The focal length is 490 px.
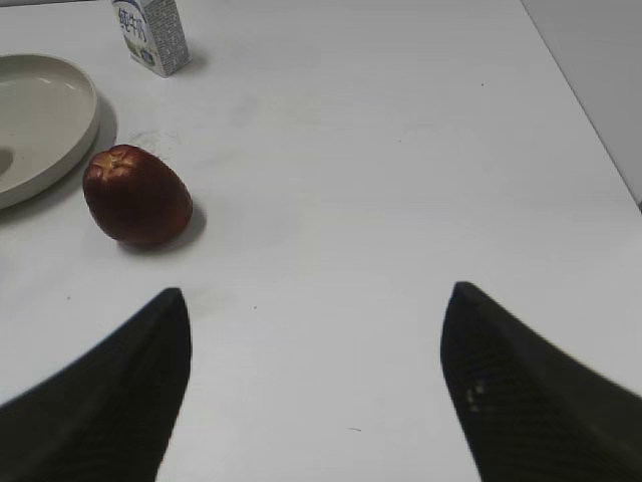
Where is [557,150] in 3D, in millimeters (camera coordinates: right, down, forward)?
(182, -57, 387)

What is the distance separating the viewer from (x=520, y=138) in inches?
15.69

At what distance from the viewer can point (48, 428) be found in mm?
64

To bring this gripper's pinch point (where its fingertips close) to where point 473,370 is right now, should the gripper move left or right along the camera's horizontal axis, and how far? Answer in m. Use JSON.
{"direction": "right", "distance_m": 0.033}

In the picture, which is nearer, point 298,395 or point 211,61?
point 298,395

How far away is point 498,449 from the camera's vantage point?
0.094 metres

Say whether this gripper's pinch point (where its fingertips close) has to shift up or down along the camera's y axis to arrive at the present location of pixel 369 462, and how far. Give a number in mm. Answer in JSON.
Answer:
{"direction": "down", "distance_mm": 107}

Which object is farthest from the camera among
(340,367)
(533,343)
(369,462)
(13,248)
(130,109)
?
(130,109)

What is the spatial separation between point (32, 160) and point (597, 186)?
0.459 metres

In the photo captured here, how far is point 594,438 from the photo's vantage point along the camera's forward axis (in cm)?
6.4

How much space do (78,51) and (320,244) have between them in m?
0.372

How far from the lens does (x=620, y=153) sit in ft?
1.207

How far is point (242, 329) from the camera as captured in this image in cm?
32.8

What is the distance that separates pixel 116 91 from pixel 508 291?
401mm

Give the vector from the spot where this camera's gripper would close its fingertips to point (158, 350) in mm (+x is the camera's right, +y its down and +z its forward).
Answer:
(-31, 0, -24)

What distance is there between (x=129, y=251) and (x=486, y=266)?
10.17 inches

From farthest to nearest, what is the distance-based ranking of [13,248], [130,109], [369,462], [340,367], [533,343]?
[130,109]
[13,248]
[340,367]
[369,462]
[533,343]

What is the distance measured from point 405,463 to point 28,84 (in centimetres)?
47.8

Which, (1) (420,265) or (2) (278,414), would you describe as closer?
(2) (278,414)

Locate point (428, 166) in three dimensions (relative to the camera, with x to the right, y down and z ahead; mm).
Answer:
(84, -45, 391)

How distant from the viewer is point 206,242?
370mm

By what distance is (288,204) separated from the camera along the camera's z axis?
38.3 cm

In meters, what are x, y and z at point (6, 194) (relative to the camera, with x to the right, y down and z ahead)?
(-0.244, -0.022, 0.383)

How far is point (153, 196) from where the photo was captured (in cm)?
33.5

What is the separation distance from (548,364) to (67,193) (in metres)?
0.416

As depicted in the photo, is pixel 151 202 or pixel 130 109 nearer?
pixel 151 202

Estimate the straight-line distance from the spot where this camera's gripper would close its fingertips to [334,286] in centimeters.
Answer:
21.7
